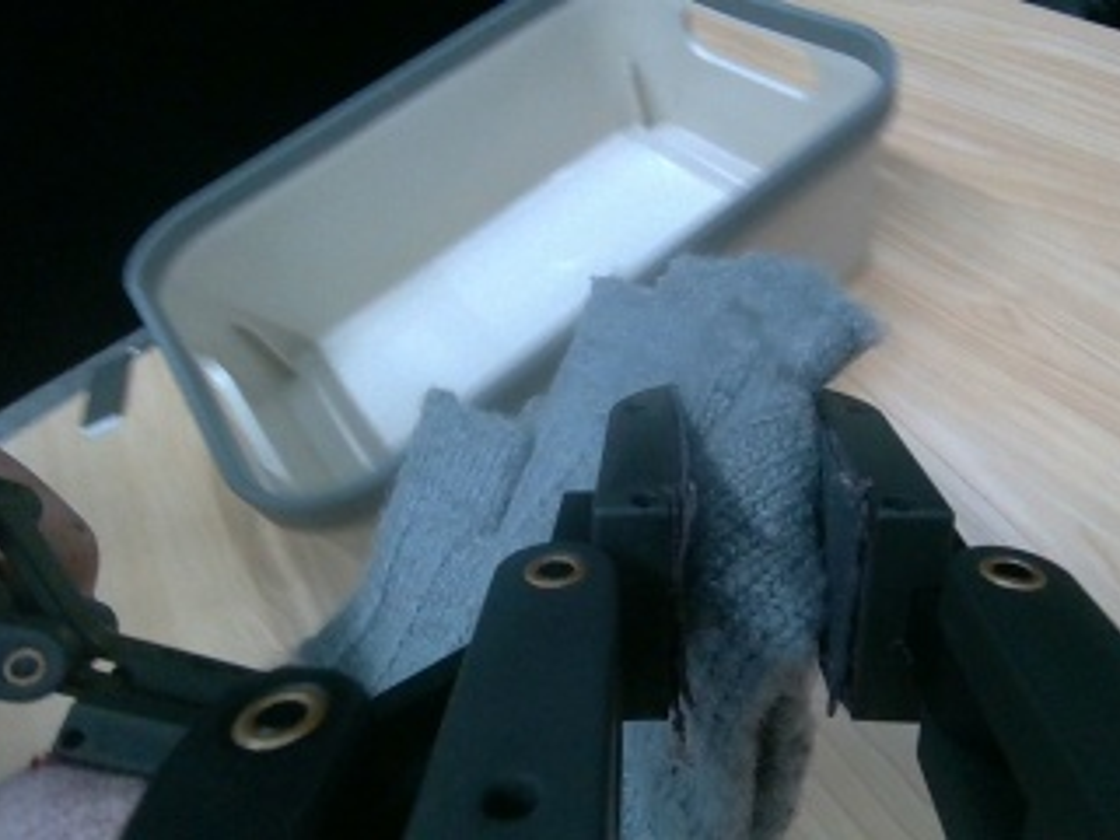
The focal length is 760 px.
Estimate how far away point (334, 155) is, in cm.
33.6
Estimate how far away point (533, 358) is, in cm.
22.1
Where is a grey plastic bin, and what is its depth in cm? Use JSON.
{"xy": [568, 148], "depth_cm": 41.0}
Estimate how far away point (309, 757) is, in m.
0.053
